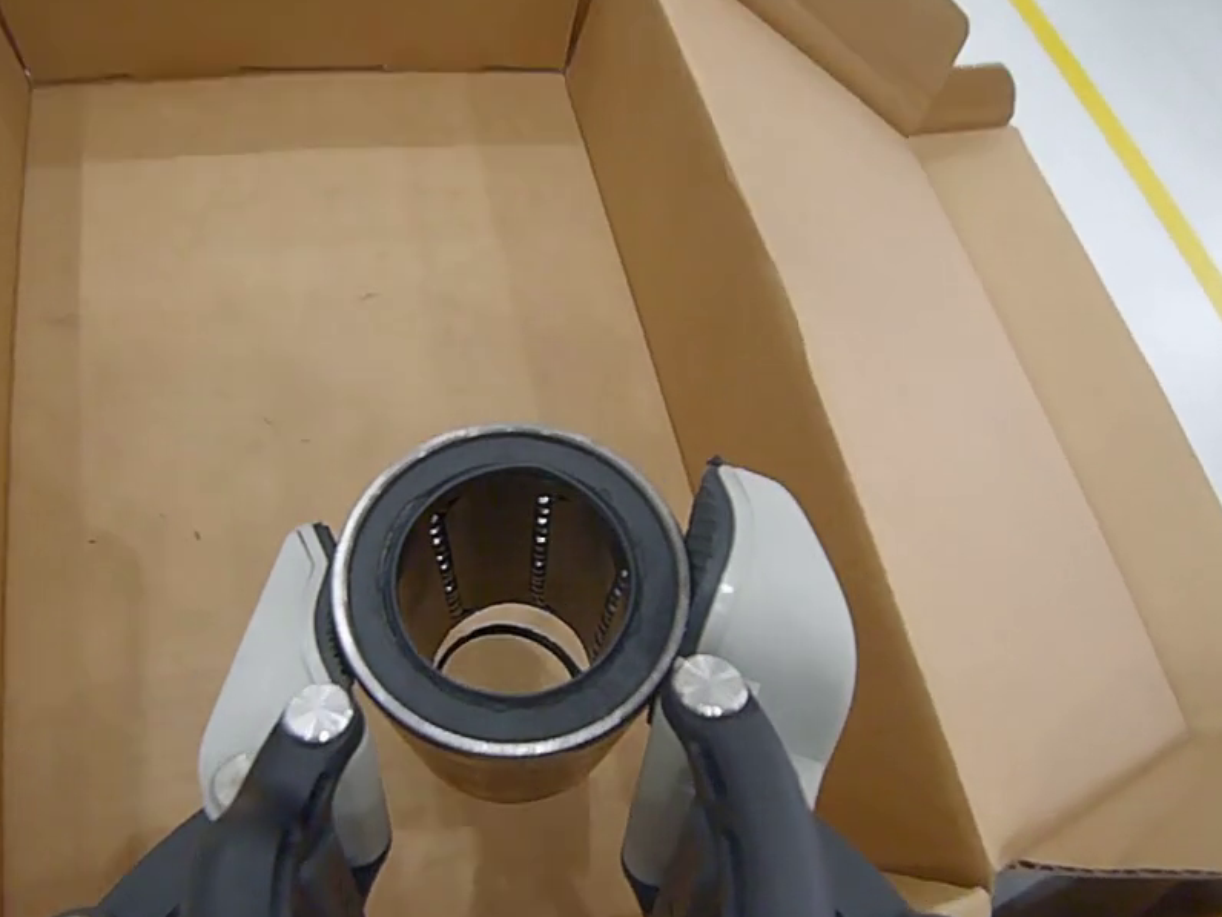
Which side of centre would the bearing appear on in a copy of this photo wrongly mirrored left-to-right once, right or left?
right
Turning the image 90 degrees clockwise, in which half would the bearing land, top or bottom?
top
